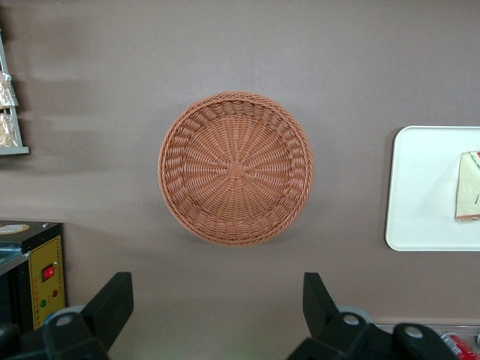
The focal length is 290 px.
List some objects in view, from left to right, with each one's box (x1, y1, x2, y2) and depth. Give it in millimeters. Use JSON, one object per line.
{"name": "black and yellow machine", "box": [0, 220, 66, 332], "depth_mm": 529}
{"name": "gray display rack", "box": [0, 36, 29, 155], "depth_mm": 563}
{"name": "clear plastic food package", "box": [0, 113, 18, 148], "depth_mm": 556}
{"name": "round wicker basket", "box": [158, 92, 314, 246], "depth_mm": 588}
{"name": "white rectangular tray", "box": [386, 126, 480, 251], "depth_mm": 599}

